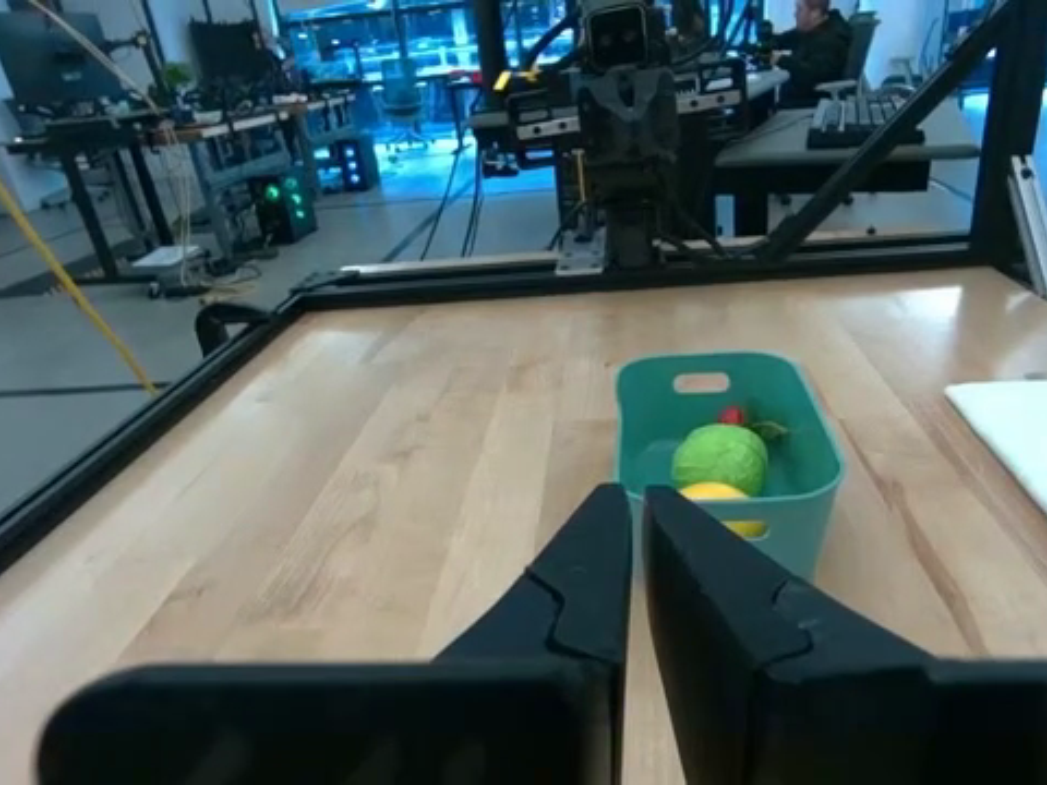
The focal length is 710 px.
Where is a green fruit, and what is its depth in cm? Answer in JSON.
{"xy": [723, 454], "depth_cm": 36.7}
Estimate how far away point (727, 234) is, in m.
1.11
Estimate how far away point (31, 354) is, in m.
3.37
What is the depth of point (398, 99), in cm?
481.5
